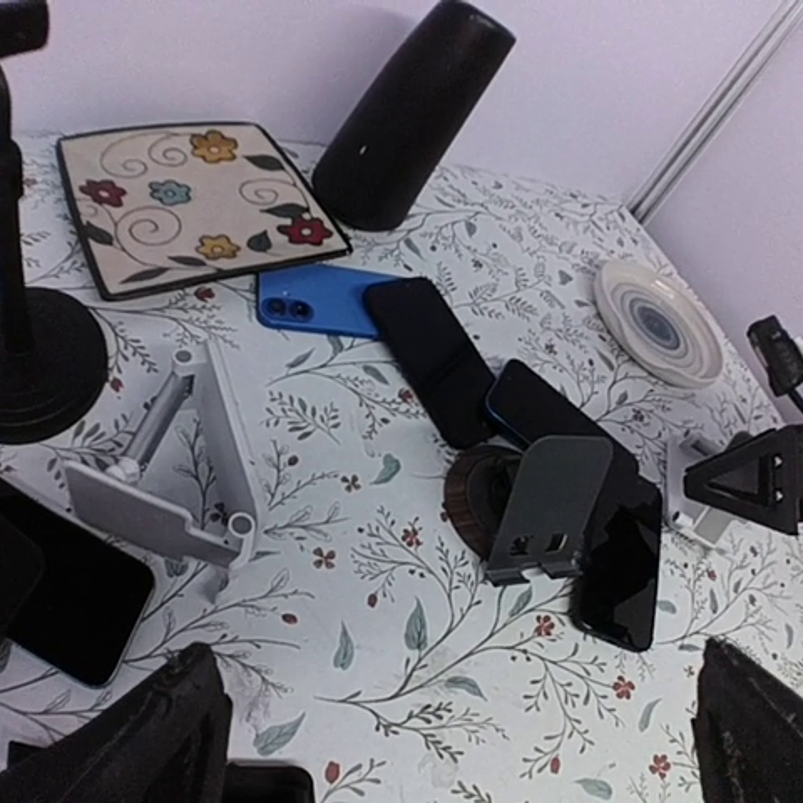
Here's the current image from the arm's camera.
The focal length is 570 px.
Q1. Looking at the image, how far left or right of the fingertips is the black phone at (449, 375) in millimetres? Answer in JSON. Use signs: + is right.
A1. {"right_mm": -9}

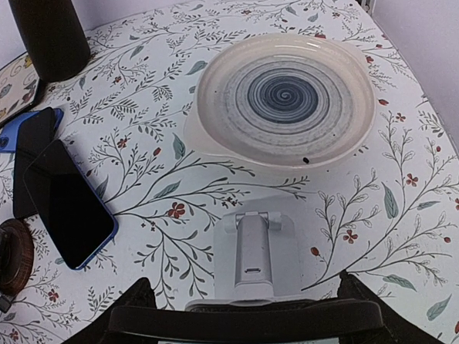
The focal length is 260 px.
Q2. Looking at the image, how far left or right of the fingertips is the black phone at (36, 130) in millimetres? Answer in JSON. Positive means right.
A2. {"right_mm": -277}

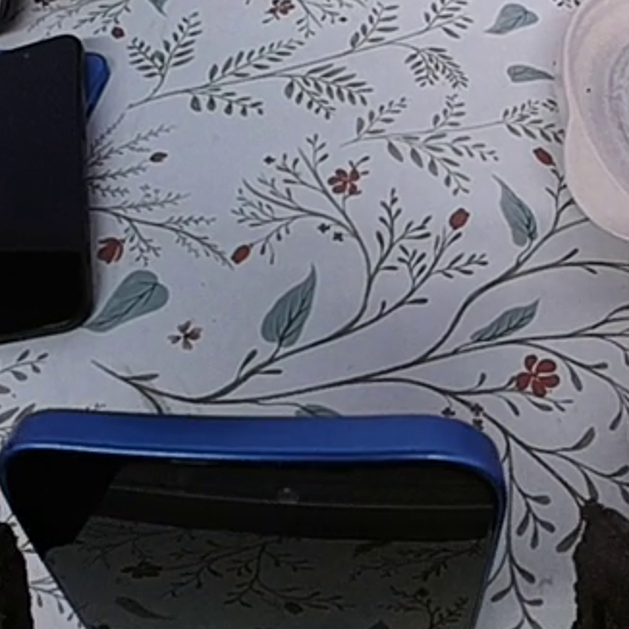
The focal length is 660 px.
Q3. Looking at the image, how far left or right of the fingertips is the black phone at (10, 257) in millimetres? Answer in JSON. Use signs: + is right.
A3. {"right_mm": -112}

